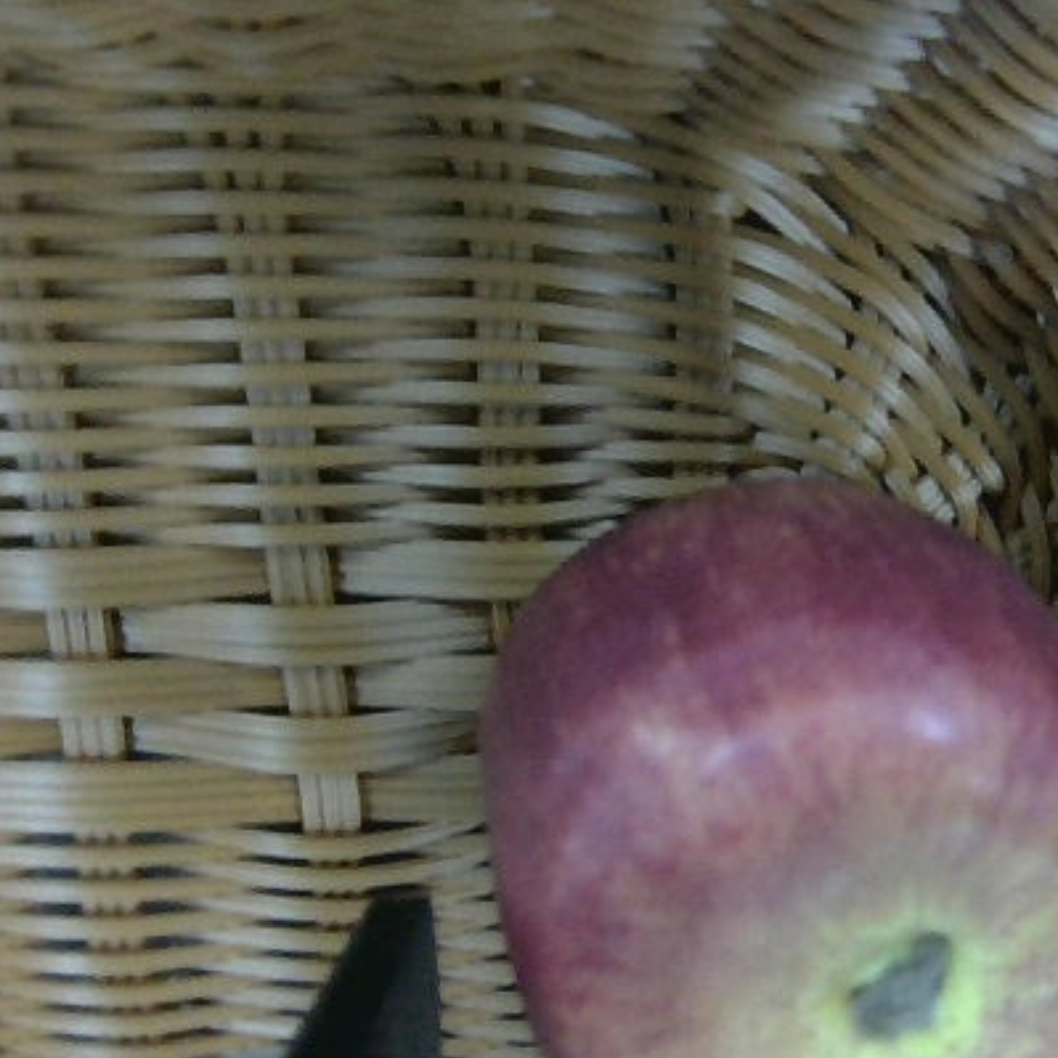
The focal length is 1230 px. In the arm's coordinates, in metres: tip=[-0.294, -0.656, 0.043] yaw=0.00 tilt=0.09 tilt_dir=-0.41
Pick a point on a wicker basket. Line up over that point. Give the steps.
Wicker basket: pixel (353, 218)
Going straight down, the gripper lands at: (793, 921)
Gap right in the picture ≈ -0.056 m
Gap up in the picture ≈ 0.092 m
Picture right, in the arm's axes = (cos(yaw), sin(yaw)) = (cos(0.00), sin(0.00)) = (1.000, 0.000)
Picture up, in the arm's axes = (-sin(yaw), cos(yaw)) = (0.000, 1.000)
Move = gap right · picture right + gap up · picture up = -0.056 · (1.000, 0.000) + 0.092 · (0.000, 1.000) = (-0.056, 0.092) m
Goal = tip + move = (-0.294, -0.656) + (-0.056, 0.092) = (-0.350, -0.564) m
Length of the move = √((-0.056)² + 0.092²) = 0.108 m
Lined up to begin with (within 0.02 m)? 0.108 ≥ 0.02, so no
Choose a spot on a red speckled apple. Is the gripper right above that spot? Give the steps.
Red speckled apple: pixel (831, 833)
Going straight down, the gripper lands at: (793, 921)
Gap right in the picture ≈ -0.001 m
Gap up in the picture ≈ 0.029 m
Picture right, in the arm's axes = (cos(yaw), sin(yaw)) = (cos(0.00), sin(0.00)) = (1.000, 0.000)
Picture up, in the arm's axes = (-sin(yaw), cos(yaw)) = (0.000, 1.000)
Move = gap right · picture right + gap up · picture up = -0.001 · (1.000, 0.000) + 0.029 · (0.000, 1.000) = (-0.001, 0.029) m
Goal = tip + move = (-0.294, -0.656) + (-0.001, 0.029) = (-0.295, -0.627) m
Length of the move = √((-0.001)² + 0.029²) = 0.029 m
Lined up (within 0.02 m)? 0.029 ≥ 0.02, so no
